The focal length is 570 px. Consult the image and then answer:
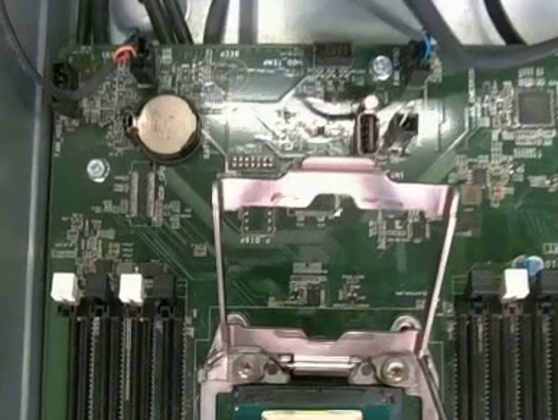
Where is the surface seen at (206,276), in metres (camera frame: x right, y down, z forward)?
(-0.024, 0.022, 0.186)

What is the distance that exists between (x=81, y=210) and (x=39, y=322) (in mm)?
39

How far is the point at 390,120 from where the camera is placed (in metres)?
0.194

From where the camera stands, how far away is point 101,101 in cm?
19.8

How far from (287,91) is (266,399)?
0.330 feet

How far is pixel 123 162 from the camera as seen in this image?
19.4cm

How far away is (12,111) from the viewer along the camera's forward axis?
0.175 metres

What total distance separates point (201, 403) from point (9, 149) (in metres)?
0.097

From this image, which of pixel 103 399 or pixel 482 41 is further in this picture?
pixel 482 41

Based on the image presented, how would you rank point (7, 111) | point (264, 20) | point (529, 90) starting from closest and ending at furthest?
point (7, 111) < point (529, 90) < point (264, 20)

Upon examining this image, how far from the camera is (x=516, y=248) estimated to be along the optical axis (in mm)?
186

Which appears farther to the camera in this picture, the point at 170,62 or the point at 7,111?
the point at 170,62

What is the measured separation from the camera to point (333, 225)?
0.619 feet

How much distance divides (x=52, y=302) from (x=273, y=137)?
9.0cm

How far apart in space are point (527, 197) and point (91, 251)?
0.475 feet

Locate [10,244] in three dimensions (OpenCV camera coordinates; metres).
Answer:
(-0.081, 0.011, 0.171)

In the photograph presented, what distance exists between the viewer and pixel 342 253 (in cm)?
18.7

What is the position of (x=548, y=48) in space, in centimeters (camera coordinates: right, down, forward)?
(8.7, -5.2, 18.9)

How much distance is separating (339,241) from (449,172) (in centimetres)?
4.3

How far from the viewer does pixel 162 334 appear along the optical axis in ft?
0.594

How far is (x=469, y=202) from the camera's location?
7.34 inches

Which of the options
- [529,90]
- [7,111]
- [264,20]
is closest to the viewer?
[7,111]

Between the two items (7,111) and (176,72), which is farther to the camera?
(176,72)
